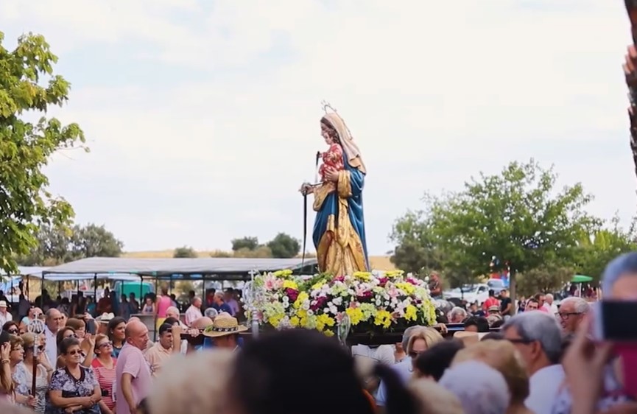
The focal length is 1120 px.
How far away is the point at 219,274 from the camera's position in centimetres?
3612

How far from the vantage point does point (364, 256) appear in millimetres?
14672

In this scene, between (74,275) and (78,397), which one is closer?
(78,397)

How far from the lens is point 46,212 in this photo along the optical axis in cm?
2362

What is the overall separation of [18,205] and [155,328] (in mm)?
3738

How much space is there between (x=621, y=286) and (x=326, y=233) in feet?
36.3

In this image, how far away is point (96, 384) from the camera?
35.2 ft

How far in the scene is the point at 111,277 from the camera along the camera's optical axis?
42031 mm

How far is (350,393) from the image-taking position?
302 cm

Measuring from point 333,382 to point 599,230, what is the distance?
4955 centimetres

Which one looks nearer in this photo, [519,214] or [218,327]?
[218,327]

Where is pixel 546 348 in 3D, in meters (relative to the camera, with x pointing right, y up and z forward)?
(0.95, -0.59, 4.70)

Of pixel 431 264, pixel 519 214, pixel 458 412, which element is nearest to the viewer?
pixel 458 412

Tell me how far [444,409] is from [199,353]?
918 mm

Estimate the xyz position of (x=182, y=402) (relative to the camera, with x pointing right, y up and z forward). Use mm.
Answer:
(-365, -524, 3012)

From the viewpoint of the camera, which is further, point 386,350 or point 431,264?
point 431,264

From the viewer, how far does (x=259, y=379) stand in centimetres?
297

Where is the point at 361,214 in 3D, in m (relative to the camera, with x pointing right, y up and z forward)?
(0.57, -0.10, 14.84)

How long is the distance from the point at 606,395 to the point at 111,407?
26.9ft

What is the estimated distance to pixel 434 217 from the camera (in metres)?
70.9

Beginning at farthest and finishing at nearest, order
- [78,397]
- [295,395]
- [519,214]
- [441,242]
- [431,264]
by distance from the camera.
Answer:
1. [431,264]
2. [441,242]
3. [519,214]
4. [78,397]
5. [295,395]

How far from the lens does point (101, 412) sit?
10789 millimetres

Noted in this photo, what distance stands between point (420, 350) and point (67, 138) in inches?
699
